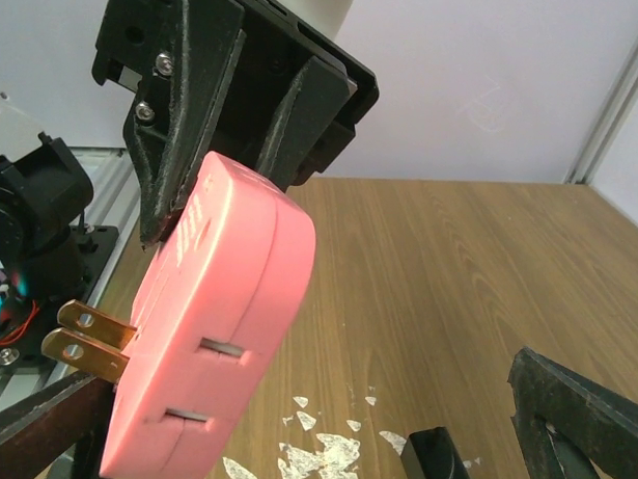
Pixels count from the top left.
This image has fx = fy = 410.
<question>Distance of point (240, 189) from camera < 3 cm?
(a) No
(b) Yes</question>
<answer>(a) No</answer>
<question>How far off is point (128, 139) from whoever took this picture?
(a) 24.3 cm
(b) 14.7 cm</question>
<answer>(b) 14.7 cm</answer>
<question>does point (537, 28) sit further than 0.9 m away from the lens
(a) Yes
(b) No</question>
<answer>(b) No</answer>
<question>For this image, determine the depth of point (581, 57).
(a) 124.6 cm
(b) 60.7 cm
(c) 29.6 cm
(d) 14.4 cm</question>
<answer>(b) 60.7 cm</answer>
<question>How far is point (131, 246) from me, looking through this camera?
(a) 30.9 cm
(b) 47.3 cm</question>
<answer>(b) 47.3 cm</answer>
